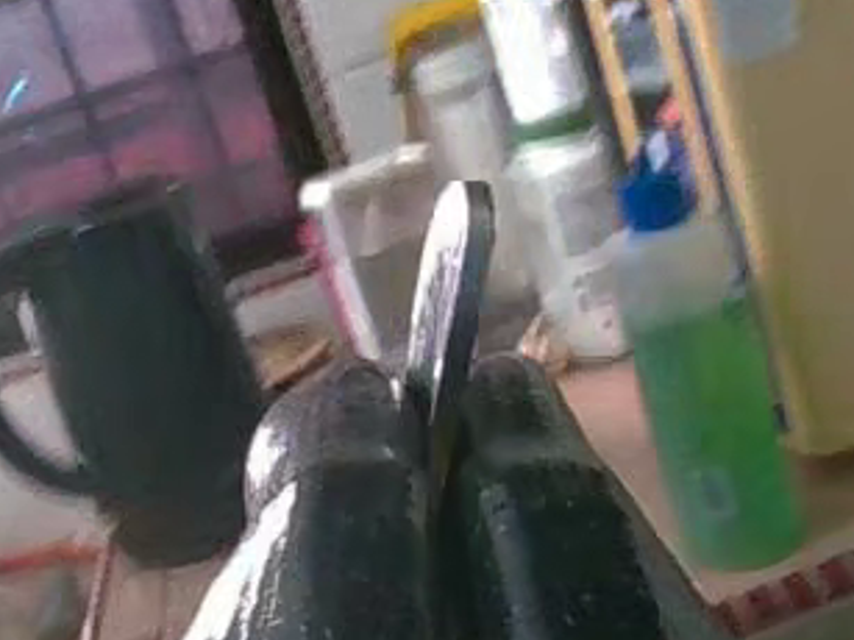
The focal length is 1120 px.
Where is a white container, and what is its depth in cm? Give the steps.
Location: (563, 193)
Edges: (552, 141), (598, 359)
Size in the image = sqrt((598 - 552)^2 + (359 - 141)^2) = 223 px
Actual size: about 17.6 cm
Distance = focal length * actual size / size in the image = 1120 * 17.6 / 223 = 88.4 cm
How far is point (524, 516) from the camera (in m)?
0.069
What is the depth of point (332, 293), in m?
0.988
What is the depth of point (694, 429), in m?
0.537
